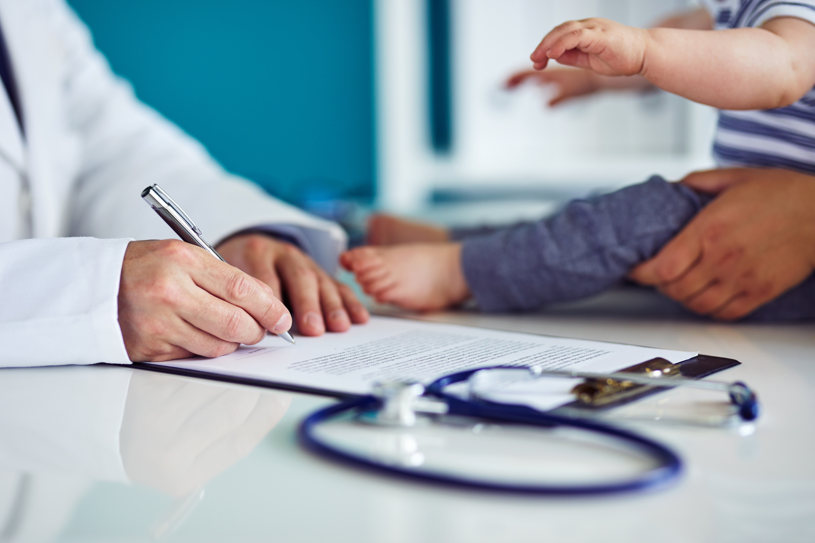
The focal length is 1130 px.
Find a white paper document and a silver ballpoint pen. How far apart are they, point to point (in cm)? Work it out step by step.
White paper document: at (417, 356), depth ≈ 70.2 cm
Silver ballpoint pen: at (182, 225), depth ≈ 71.4 cm
Gap in the image plane ≈ 16.9 cm
Depth gap = 71.4 − 70.2 = 1.2 cm
Distance = √(gap in the image plane² + depth gap²) = √(16.9² + 1.2²) = 16.9 cm
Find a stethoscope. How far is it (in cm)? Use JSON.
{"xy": [482, 409], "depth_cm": 55.6}
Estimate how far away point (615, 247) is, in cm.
86.6
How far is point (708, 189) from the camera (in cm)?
87.7
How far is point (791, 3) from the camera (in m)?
0.799
